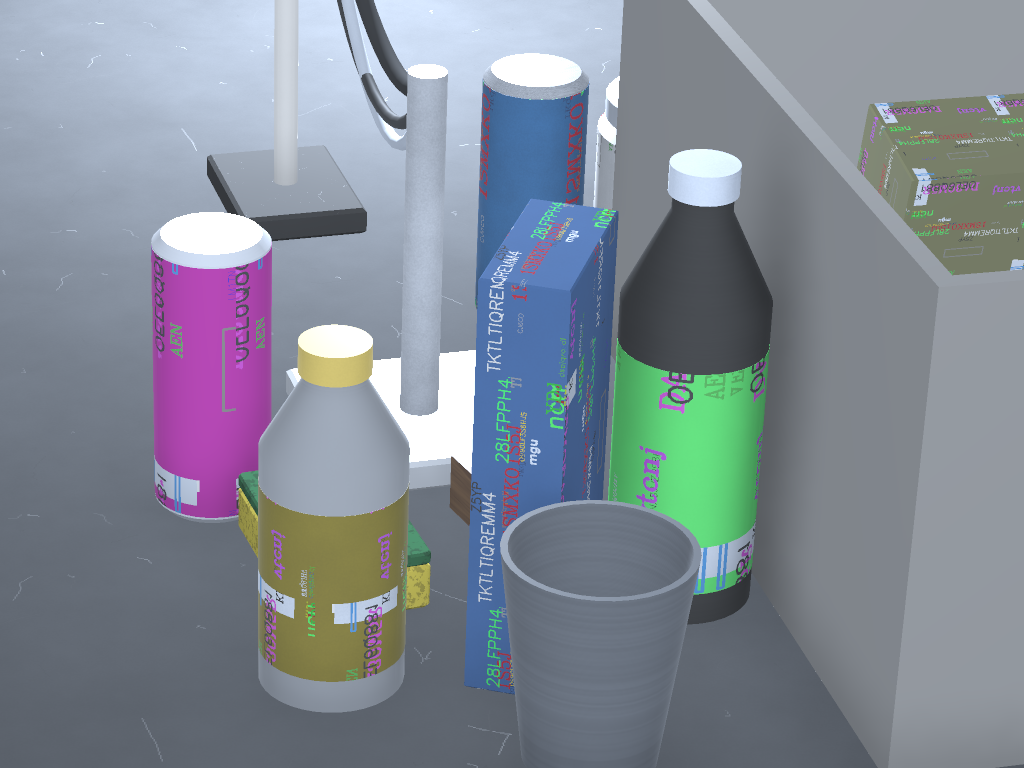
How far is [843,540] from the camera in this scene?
134.1 cm

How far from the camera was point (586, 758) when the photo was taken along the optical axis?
129.1 cm

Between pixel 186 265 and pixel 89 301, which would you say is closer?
pixel 186 265

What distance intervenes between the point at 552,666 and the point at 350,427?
0.125m

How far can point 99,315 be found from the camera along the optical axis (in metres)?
1.668

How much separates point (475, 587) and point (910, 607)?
7.19 inches

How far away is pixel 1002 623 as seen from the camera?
1296mm

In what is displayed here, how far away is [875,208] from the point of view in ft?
4.196

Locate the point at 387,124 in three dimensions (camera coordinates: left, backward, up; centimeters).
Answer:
(5.9, -156.3, 12.4)

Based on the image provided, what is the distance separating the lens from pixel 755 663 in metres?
1.393

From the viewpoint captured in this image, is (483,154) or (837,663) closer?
(837,663)

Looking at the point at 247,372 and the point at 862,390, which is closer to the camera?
the point at 862,390

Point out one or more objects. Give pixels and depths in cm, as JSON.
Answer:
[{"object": "cup", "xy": [591, 645], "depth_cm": 125.9}]

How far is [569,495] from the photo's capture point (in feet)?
4.371

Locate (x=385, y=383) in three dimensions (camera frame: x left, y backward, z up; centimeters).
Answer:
(6.1, -157.9, 0.0)

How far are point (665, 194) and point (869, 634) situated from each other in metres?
0.296

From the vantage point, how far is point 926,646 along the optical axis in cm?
129.1

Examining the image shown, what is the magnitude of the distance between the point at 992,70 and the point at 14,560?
54.9 cm
